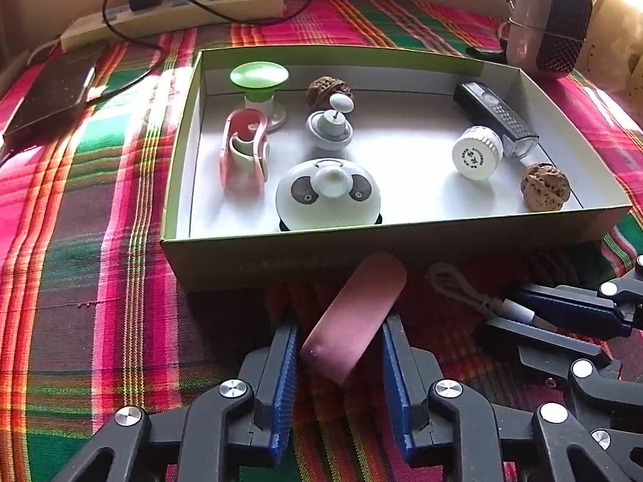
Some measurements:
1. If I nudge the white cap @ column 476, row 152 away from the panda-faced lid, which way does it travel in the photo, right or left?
right
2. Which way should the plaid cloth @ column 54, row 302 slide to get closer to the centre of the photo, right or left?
right
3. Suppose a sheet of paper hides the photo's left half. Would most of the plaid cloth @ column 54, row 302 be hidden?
yes
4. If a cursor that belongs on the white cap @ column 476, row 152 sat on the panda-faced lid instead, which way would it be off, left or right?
left
